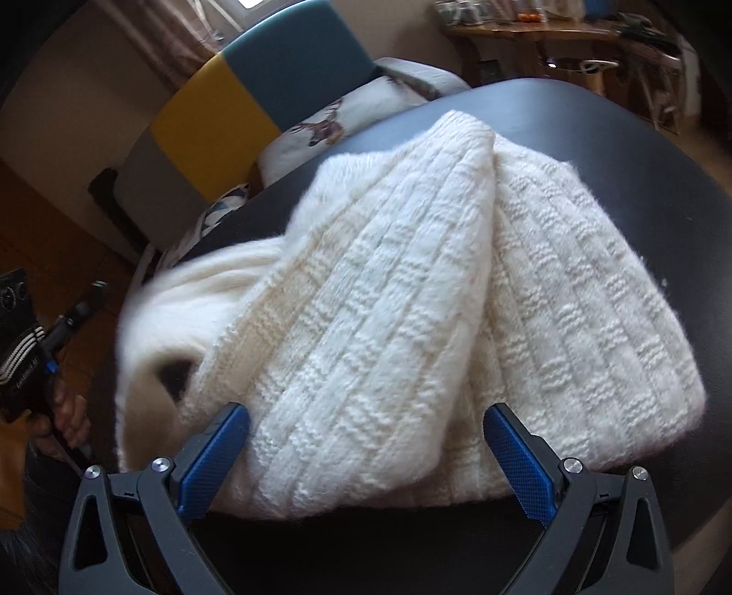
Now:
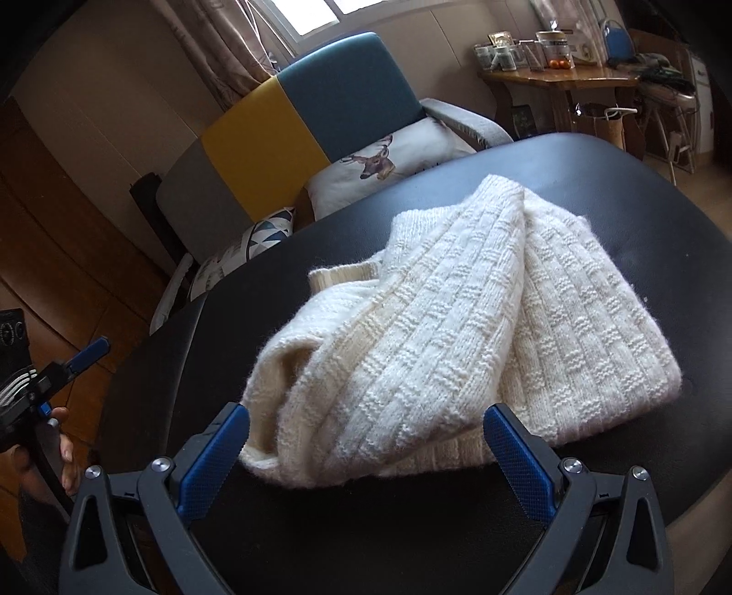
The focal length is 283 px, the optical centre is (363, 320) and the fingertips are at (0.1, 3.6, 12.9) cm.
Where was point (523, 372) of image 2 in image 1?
[477, 389]
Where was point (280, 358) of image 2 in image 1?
[154, 371]
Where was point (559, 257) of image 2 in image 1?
[536, 215]
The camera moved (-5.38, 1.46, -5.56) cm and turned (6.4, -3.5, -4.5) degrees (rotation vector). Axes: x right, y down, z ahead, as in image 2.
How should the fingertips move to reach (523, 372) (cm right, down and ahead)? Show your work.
Match in image 1: (477, 389)
Lens distortion: large, but it has little effect on this depth
With the camera's turn undone = (477, 389) rotated by (-6.4, 3.5, 4.5) degrees = (495, 436)
Disparity in y = 436 - 372 = 64 px
Pixels from centre = 436 - 320 = 116 px
Depth = (focal length * move down - pixels from centre * move ahead) / disparity = (283 * 1.46 - 116 * (-5.56)) / 64 = (413.18 - (-644.96)) / 64 = 1058.14 / 64 = 16.5 cm
Right of the camera: about 10.7 cm
Down from the camera: about 3.5 cm
From the fingertips = (right, down, depth) - fingertips = (10.7, 3.5, 16.5) - (0.1, 3.6, 12.9) = (10.6, -0.1, 3.6) cm
Is that point where the fingertips would close? no
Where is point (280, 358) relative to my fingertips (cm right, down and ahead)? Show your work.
Match in image 1: (154, 371)
Lens distortion: too large to triangulate
Depth: about 18.4 cm
Right of the camera: about -5.6 cm
Down from the camera: about 2.5 cm
From the fingertips = (right, down, depth) - fingertips = (-5.6, 2.5, 18.4) - (0.1, 3.6, 12.9) = (-5.7, -1.1, 5.5) cm
Is that point where the fingertips would close? no
